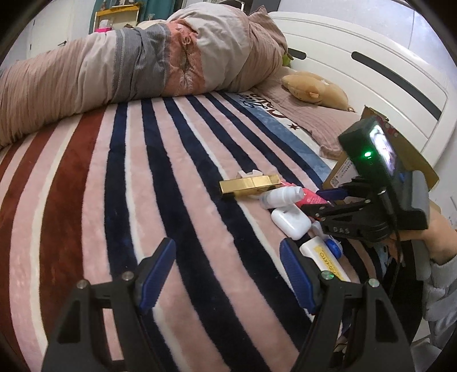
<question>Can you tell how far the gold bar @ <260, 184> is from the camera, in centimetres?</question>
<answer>The gold bar @ <260, 184> sits about 23.1 centimetres away.</answer>
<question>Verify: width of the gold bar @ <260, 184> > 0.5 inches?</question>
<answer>yes</answer>
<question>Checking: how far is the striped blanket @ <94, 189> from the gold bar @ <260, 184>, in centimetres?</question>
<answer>I get 23.1 centimetres.</answer>
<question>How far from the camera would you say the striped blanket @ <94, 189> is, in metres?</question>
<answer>Roughly 0.189 metres.</answer>
